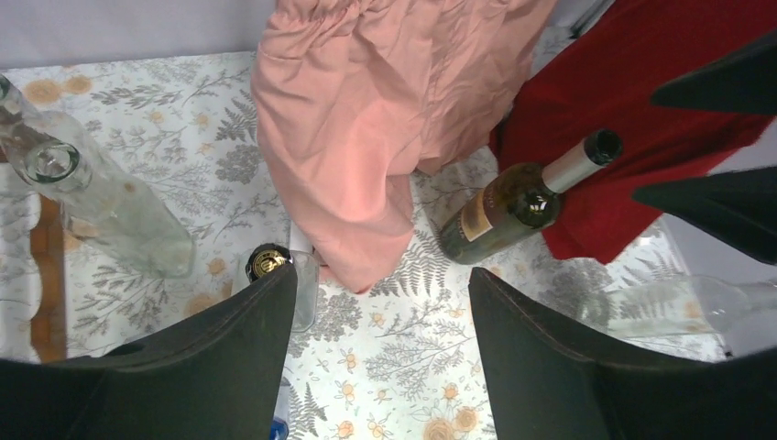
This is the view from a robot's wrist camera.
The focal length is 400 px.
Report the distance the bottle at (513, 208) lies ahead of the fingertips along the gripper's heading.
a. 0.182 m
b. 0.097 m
a.
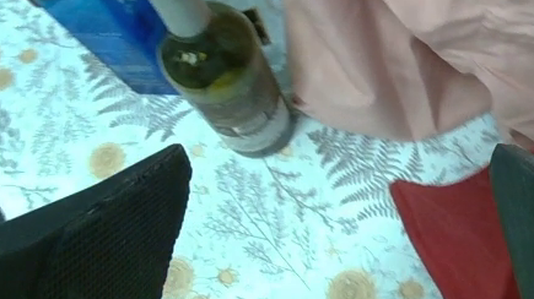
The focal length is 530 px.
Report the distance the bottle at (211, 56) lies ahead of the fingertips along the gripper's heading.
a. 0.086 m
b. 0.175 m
b.
